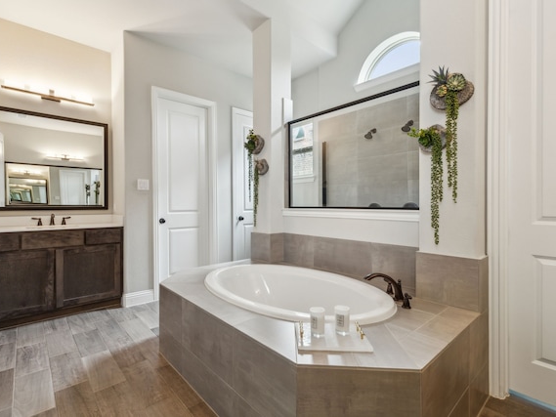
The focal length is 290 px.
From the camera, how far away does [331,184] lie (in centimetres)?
239

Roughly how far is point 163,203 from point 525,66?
307 centimetres

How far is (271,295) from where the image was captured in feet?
6.95

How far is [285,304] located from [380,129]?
4.66 ft

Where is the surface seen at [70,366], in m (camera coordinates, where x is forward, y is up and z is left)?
(1.75, -0.99, 1.30)

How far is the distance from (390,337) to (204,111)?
3159 millimetres

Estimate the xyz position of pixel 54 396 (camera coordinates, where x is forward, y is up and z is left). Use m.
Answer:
(1.47, -0.99, 1.18)

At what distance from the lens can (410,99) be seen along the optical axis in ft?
6.30

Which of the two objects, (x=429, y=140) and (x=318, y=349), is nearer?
(x=318, y=349)

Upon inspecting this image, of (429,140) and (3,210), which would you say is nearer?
(429,140)

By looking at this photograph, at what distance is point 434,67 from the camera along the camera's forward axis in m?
1.58

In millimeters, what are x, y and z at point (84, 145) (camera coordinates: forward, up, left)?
(2995, 668, 2072)

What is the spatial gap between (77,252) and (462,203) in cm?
305

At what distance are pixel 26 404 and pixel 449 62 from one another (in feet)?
9.14

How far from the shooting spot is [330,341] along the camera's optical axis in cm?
110

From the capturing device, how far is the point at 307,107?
400 cm

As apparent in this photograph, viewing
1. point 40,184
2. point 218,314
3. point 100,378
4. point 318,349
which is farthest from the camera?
point 40,184

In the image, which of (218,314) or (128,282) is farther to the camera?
(128,282)

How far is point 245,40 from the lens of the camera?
120 inches

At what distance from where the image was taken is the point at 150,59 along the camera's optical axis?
2.99m

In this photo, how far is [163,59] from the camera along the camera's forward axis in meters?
3.09

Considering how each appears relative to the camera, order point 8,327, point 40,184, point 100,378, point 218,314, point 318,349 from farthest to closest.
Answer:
point 40,184, point 8,327, point 100,378, point 218,314, point 318,349

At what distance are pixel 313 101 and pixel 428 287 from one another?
3016 mm
